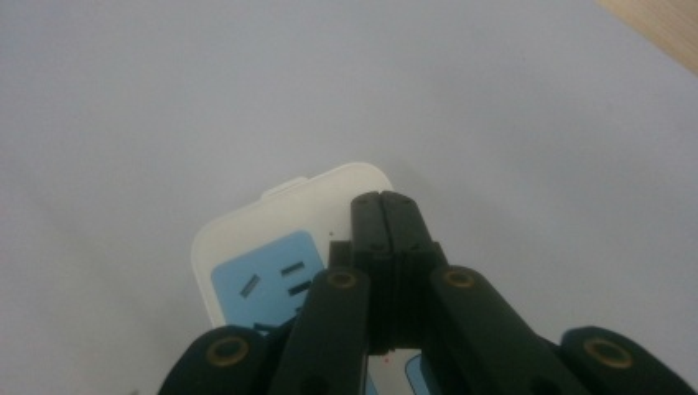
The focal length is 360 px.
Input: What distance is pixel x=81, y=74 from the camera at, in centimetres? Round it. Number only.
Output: 16
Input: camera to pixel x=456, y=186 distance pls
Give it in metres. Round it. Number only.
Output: 0.15
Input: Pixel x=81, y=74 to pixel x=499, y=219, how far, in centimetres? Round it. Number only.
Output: 20
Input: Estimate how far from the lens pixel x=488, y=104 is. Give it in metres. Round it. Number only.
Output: 0.16
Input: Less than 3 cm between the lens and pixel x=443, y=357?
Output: no
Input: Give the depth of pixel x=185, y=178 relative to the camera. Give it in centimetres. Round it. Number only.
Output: 15
